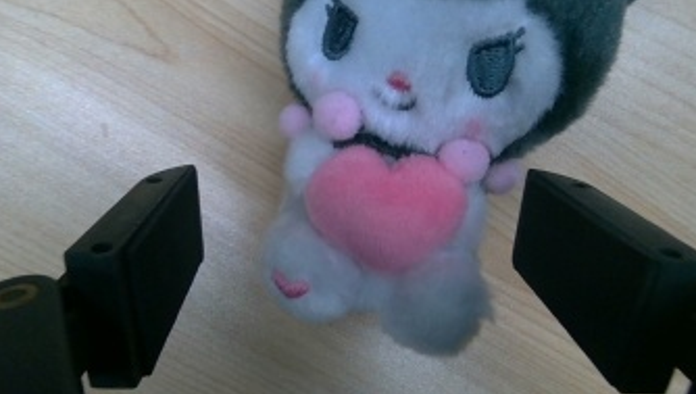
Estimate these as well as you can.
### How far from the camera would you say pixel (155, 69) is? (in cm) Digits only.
12.7

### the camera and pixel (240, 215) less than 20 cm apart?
Yes

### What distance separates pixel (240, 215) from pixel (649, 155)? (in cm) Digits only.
12.6

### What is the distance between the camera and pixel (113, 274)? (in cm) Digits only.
6.2

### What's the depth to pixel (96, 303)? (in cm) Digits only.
6.4

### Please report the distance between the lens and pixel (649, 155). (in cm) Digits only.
14.2

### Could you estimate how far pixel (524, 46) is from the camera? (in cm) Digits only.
8.3

